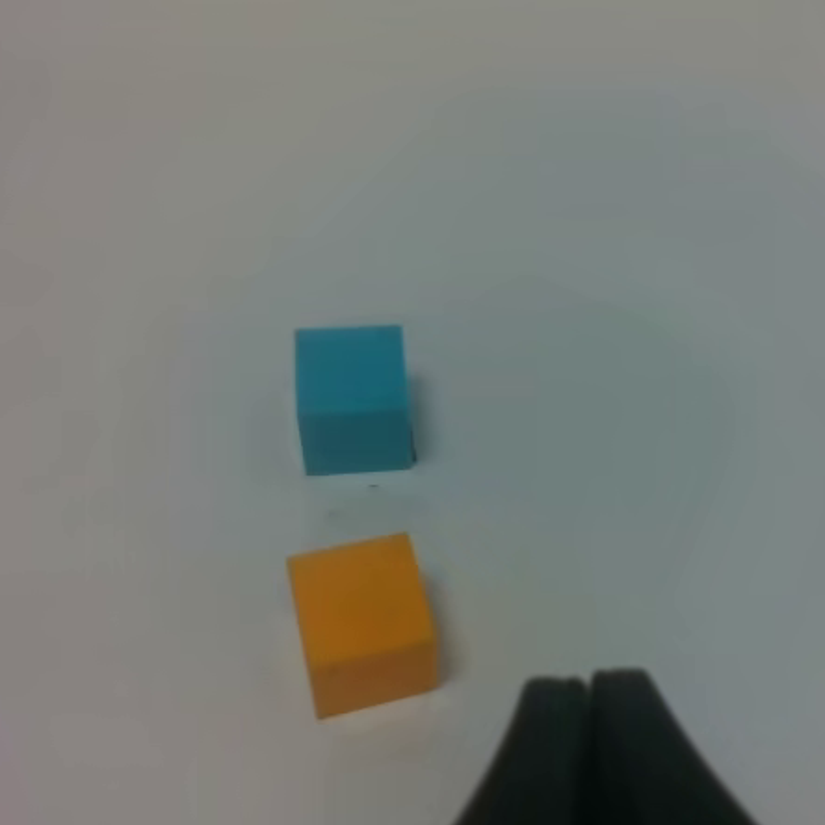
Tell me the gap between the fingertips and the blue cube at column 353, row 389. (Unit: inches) 12.1 in.
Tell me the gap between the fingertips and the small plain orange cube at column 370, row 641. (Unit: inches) 9.4 in.
